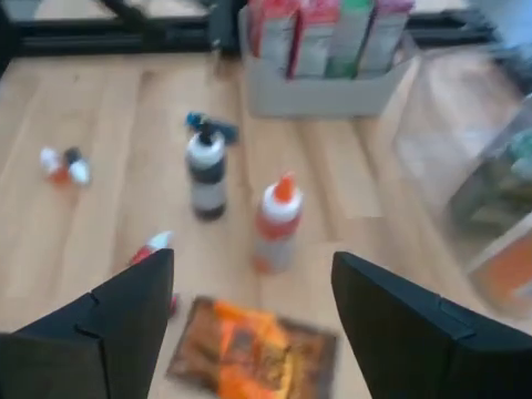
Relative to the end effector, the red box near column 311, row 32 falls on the right.
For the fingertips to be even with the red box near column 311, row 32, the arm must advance 13in.
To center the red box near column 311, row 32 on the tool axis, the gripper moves 3in to the right and 4in up.
